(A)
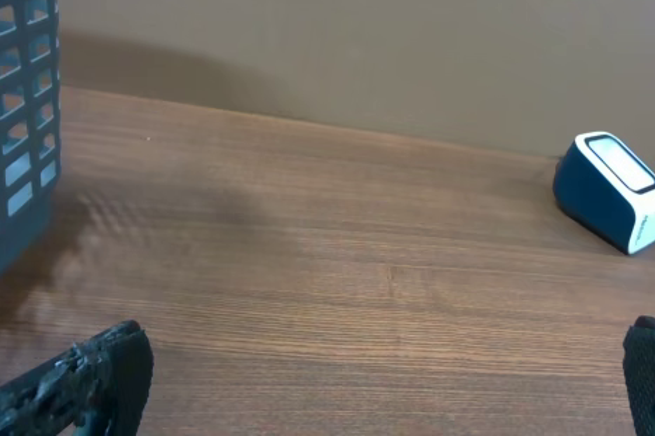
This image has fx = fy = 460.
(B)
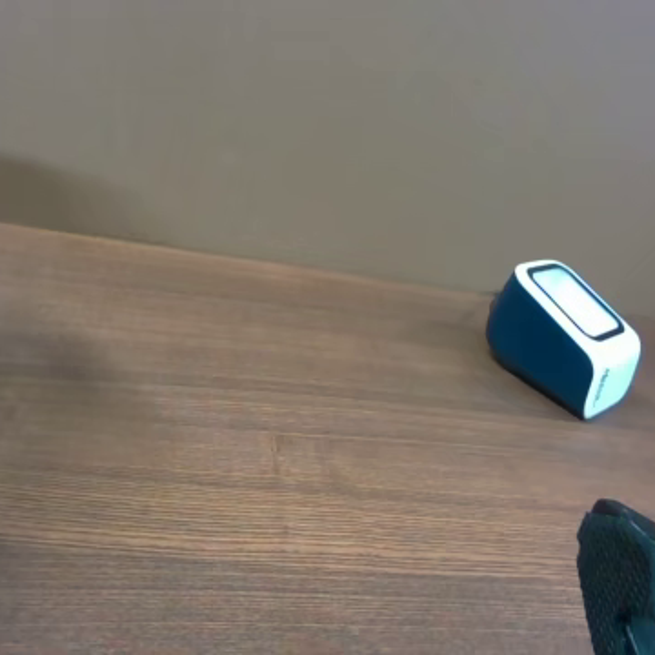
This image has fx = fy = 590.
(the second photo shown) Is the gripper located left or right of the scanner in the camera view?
left
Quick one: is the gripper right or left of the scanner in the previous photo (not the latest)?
left
